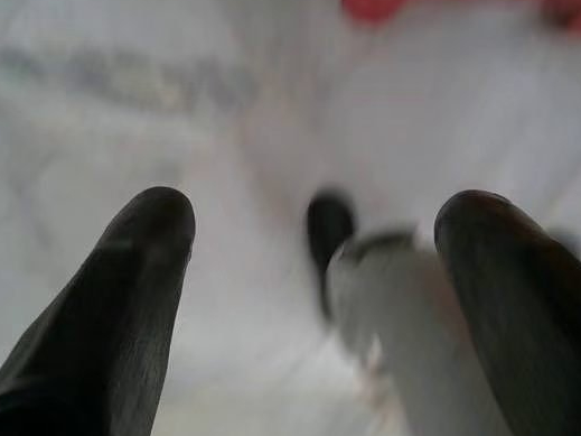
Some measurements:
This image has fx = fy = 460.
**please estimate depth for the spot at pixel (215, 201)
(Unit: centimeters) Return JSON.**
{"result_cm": 64.3}

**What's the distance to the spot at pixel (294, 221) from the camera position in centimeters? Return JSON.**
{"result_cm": 64.5}

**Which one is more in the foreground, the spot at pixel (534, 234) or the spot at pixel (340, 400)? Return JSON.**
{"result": "spot at pixel (534, 234)"}

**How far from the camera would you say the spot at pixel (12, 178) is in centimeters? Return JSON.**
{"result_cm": 64.9}

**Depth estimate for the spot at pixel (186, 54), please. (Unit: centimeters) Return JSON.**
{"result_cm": 61.5}

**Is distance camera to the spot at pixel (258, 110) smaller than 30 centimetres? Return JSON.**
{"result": false}

